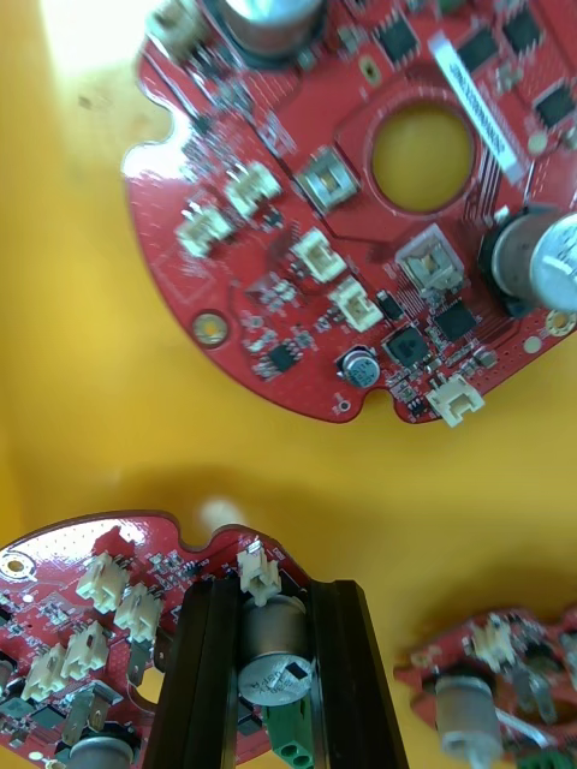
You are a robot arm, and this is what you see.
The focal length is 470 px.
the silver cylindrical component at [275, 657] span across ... 1.3 cm
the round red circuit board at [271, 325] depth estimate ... 9.2 cm
